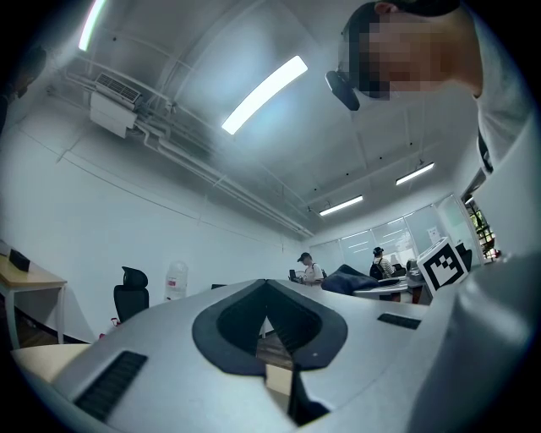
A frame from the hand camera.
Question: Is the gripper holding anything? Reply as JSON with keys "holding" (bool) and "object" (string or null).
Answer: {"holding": false, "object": null}

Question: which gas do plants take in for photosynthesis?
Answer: Carbon dioxide

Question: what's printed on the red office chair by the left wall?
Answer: The chair is black, not red, and no print is visible.

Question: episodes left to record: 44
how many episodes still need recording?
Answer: There are 44 episodes left to record.

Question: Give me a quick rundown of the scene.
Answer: Fisheye view of a white-walled office or lab with strip lights and an air-con unit up at the ceiling. A person with a blurred face leans in at the upper right, and two more people in dark caps are in the background. The gripper fills the bottom of the frame, and there's a black-and-white marker on the right.

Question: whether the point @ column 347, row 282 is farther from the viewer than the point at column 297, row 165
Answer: No

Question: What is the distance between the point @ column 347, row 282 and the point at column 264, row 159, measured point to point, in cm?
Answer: Approximately 293 cm

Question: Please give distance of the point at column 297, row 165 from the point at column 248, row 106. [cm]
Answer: Approximately 200 cm

